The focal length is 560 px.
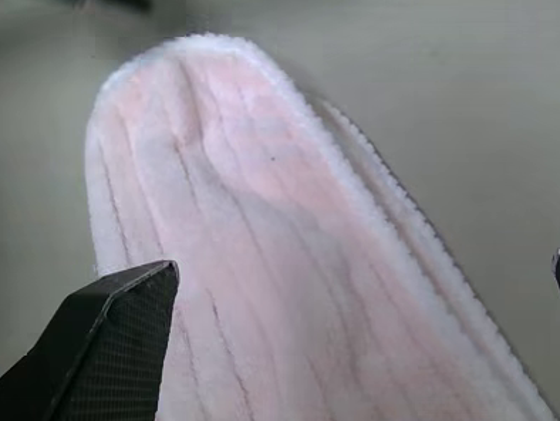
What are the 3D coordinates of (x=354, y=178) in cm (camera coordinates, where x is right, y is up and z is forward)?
(2.7, 1.2, 20.5)

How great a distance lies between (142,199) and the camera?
23.0 centimetres

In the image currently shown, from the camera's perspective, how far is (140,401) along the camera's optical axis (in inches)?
3.15

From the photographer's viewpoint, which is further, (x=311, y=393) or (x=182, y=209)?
(x=182, y=209)

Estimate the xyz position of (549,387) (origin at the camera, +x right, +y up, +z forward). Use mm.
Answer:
(75, -49, 149)

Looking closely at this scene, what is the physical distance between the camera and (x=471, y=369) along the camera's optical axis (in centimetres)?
15.7

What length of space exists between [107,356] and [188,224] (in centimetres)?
14.8

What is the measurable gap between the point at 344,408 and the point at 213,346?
47 millimetres

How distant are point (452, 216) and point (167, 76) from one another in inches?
5.45

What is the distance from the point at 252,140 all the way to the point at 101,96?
0.08 m

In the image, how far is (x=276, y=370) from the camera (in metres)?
0.17

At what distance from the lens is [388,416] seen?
0.505 feet

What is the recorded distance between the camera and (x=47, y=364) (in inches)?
2.54

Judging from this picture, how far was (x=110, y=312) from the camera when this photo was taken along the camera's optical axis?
74 mm

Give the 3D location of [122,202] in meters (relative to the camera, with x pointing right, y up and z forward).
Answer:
(-0.063, 0.003, 0.233)

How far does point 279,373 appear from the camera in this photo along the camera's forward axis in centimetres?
16.9

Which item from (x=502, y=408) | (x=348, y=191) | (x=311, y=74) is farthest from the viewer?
(x=311, y=74)

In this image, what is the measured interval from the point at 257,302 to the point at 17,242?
0.12 metres

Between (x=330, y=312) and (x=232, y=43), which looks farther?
(x=232, y=43)

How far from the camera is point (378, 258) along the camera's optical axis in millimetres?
184

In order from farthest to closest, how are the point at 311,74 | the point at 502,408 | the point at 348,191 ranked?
the point at 311,74
the point at 348,191
the point at 502,408

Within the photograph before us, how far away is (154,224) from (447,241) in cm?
11.1

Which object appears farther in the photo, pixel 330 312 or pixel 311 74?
pixel 311 74
